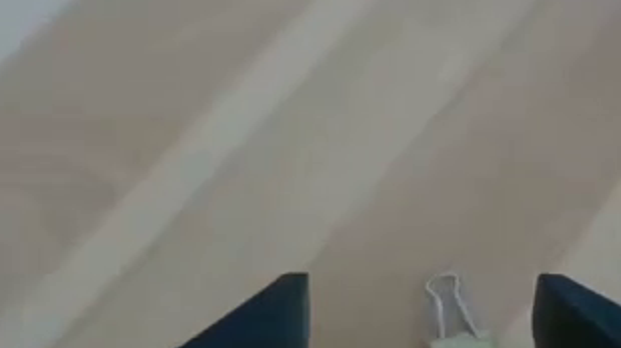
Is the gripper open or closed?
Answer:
The gripper is open.
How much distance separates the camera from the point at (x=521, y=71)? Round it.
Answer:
The point at (x=521, y=71) appears at a camera distance of 17 centimetres.
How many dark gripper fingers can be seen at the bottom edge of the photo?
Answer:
Two
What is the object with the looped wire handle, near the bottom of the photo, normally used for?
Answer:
Holding papers together
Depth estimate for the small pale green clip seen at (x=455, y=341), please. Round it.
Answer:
From where the picture was taken, the small pale green clip seen at (x=455, y=341) is about 15 centimetres away.
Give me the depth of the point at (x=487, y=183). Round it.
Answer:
Along the camera's viewing axis, the point at (x=487, y=183) is 17 centimetres out.
